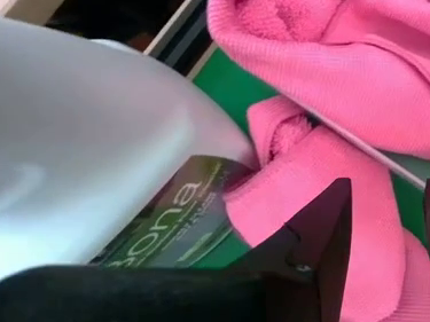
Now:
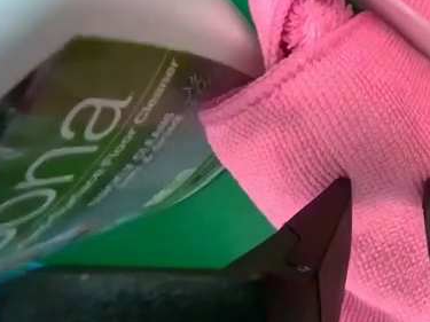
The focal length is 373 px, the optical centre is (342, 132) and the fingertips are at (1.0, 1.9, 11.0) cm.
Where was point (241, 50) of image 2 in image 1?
[248, 155]
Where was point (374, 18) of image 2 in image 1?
[324, 130]
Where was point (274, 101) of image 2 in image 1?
[267, 185]
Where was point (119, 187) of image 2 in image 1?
[177, 239]
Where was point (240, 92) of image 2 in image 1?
[248, 180]
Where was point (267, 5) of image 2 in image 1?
[261, 130]
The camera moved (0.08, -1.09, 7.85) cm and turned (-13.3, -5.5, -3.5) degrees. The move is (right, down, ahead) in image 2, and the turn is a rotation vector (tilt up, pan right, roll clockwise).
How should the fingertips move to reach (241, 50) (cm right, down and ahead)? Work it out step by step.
Same point in image 1: (248, 155)
Lens distortion: small
Corrected for the turn = (248, 155) rotated by (13.3, 5.5, 3.5) degrees = (286, 63)
Shift in x = 286 - 241 = 45 px
Pixels from centre = 286 - 342 = -56 px
Depth = (focal length * move right - pixels from centre * move ahead) / shift = (373 * 0.08 - (-56) * 7.85) / 45 = (29.84 - (-439.6)) / 45 = 469.44 / 45 = 10.4 cm
Right of the camera = (x - centre x) * depth / focal length = (241 - 342) * 10.4 / 373 = -2.8 cm
Down from the camera = (y - centre y) * depth / focal length = (50 - 132) * 10.4 / 373 = -2.3 cm
From the fingertips = (right, down, depth) - fingertips = (-2.8, -2.3, 10.4) - (1.0, 1.9, 11.0) = (-3.8, -4.2, -0.6) cm
Would the fingertips close on that exact spot? no
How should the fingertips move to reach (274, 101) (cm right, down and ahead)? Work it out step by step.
Same point in image 1: (267, 185)
Lens distortion: small
Corrected for the turn = (267, 185) rotated by (13.3, 5.5, 3.5) degrees = (304, 94)
Shift in x = 304 - 274 = 30 px
Pixels from centre = 304 - 342 = -38 px
Depth = (focal length * move right - pixels from centre * move ahead) / shift = (373 * 0.08 - (-38) * 7.85) / 30 = (29.84 - (-298.3)) / 30 = 328.14 / 30 = 10.9 cm
Right of the camera = (x - centre x) * depth / focal length = (274 - 342) * 10.9 / 373 = -2.0 cm
Down from the camera = (y - centre y) * depth / focal length = (101 - 132) * 10.9 / 373 = -0.9 cm
From the fingertips = (right, down, depth) - fingertips = (-2.0, -0.9, 10.9) - (1.0, 1.9, 11.0) = (-3.0, -2.8, -0.1) cm
Would the fingertips close on that exact spot? no
